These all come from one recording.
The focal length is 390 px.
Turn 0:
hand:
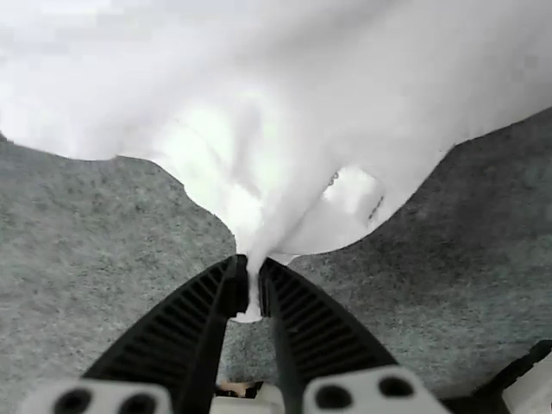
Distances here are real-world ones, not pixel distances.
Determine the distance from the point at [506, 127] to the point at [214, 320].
I'd say 13.2 cm.
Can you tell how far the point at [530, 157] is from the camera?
Looks like 16.0 cm.
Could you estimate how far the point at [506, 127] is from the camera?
It's 15.3 cm away.
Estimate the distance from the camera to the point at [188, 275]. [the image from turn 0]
Looks like 20.7 cm.
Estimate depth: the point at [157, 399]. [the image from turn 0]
Its depth is about 7.1 cm.
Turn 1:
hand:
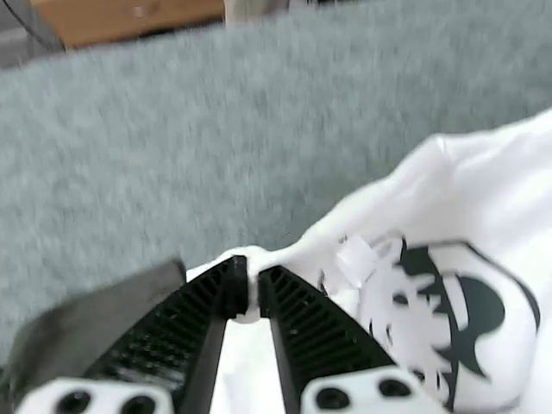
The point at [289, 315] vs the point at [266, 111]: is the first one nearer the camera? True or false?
True.
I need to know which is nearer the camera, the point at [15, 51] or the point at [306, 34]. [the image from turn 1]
The point at [306, 34] is closer to the camera.
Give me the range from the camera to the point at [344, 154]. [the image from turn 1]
Depth: 25.6 cm.
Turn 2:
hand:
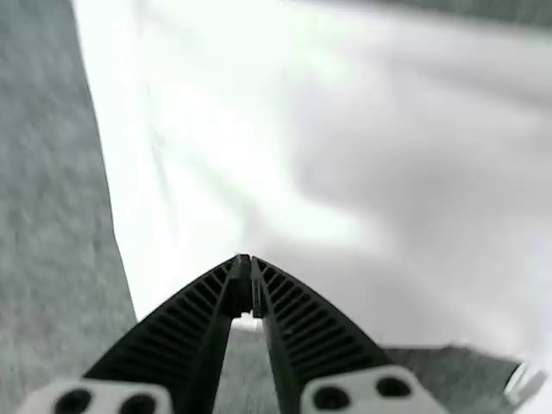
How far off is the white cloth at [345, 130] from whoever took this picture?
It's about 14.9 cm away.
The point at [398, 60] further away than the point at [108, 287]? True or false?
False.
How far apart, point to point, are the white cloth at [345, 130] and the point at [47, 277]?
Around 14.2 cm.
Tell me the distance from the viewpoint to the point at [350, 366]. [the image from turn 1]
8.4 cm.
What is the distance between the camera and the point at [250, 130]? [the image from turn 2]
14.8 cm or so.
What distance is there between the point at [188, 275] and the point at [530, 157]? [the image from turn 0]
It comes to 16.5 cm.
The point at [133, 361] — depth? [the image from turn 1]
I'd say 8.4 cm.
